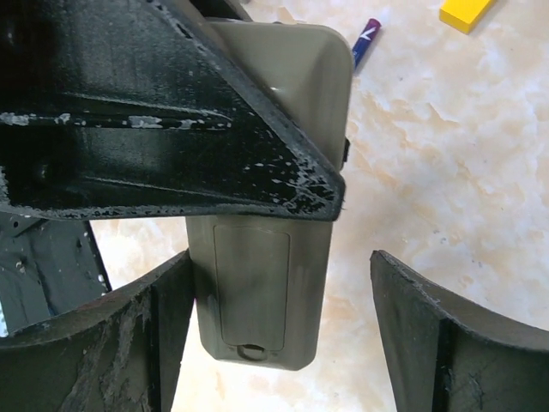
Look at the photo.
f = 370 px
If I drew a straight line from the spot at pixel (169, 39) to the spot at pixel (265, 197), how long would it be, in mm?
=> Roughly 42 millimetres
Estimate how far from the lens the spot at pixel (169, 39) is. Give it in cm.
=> Roughly 7.9 centimetres
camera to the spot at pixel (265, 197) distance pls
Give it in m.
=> Roughly 0.096 metres
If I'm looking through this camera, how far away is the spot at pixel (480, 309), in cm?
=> Roughly 8.8 centimetres
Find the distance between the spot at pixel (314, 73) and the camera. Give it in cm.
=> Roughly 8.7 centimetres
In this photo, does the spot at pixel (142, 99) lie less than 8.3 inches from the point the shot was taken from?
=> Yes
